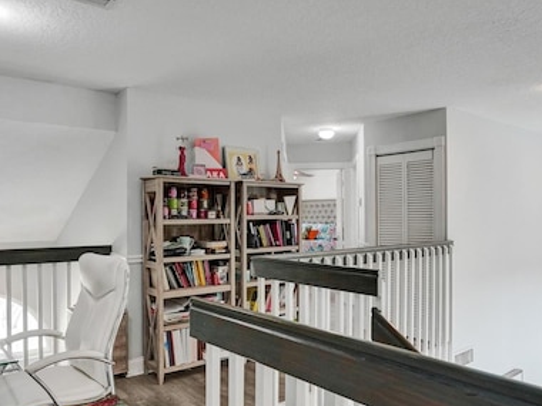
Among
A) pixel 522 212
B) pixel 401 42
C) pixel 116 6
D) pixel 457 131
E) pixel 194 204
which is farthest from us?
pixel 522 212

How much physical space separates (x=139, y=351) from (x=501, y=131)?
439 centimetres

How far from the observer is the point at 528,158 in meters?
5.76

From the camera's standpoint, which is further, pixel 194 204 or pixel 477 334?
pixel 477 334

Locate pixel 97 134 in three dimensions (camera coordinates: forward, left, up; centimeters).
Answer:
(373, 143, 56)

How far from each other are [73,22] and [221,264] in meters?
2.26

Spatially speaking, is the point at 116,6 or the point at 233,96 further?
the point at 233,96

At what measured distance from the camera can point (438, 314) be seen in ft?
14.4

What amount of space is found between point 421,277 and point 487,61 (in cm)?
180

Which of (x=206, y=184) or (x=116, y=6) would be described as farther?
(x=206, y=184)

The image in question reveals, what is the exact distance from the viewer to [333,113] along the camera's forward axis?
15.6 ft

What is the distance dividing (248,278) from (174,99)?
168 centimetres

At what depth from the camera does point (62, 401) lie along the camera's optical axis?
2057mm

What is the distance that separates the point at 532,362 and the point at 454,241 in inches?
92.7

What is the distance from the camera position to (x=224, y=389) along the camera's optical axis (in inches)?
132

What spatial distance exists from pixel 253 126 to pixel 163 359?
7.57 ft

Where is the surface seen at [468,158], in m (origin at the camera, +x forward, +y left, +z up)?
(4.87, -1.94, 0.43)

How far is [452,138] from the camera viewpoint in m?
4.67

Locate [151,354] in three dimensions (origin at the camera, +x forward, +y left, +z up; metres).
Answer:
(3.59, 0.95, -1.20)

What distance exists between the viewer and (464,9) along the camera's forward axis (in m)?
2.44

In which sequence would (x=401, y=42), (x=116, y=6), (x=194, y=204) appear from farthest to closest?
(x=194, y=204)
(x=401, y=42)
(x=116, y=6)

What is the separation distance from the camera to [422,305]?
13.9 feet

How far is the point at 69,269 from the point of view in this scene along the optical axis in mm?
3492
